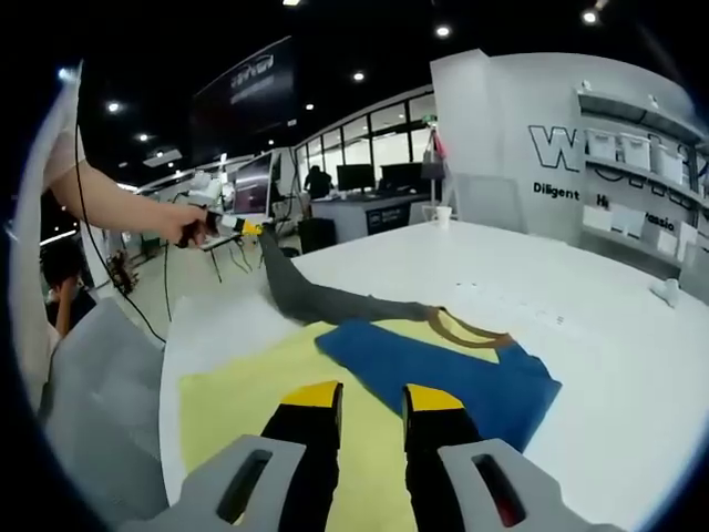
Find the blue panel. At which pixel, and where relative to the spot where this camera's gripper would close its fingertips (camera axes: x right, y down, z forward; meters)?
[443,371], offset (0.080, 0.057, 0.127)

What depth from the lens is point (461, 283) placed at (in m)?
0.473

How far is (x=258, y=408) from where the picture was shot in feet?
0.727

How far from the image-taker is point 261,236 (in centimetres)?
45.6

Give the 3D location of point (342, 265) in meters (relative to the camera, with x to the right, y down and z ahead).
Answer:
(-0.066, -0.033, 0.629)

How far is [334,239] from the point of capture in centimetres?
274.4

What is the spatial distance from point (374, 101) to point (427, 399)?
4576mm

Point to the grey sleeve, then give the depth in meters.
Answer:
(321, 299), 0.453 meters

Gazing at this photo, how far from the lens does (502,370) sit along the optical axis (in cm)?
23.5

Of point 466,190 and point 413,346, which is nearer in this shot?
point 413,346

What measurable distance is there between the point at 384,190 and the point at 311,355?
8.928ft

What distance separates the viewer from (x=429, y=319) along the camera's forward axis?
0.357 m

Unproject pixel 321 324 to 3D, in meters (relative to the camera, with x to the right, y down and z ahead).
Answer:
(-0.072, 0.074, 0.362)

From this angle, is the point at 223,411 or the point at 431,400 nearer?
the point at 431,400

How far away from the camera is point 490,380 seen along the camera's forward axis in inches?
8.93

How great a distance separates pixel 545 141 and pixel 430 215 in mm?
1585

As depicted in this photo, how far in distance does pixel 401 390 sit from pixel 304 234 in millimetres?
2732

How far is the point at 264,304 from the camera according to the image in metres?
0.464

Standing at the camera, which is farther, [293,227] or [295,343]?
[293,227]
